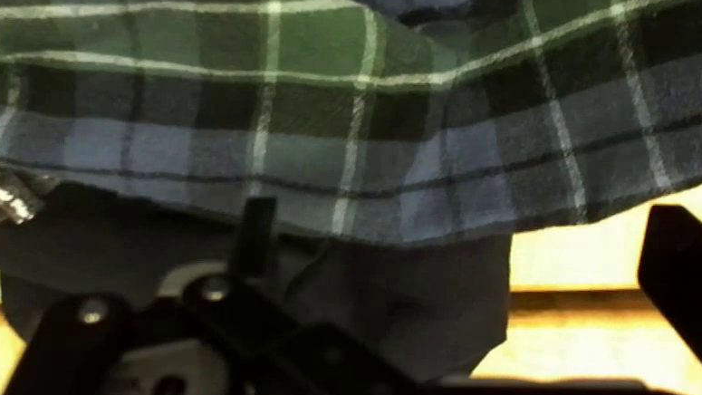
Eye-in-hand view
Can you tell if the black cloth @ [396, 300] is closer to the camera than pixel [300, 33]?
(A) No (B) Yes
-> A
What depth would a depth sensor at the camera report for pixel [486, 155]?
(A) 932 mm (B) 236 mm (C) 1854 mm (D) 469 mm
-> B
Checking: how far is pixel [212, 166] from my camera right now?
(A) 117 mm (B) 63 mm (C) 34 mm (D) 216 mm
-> D
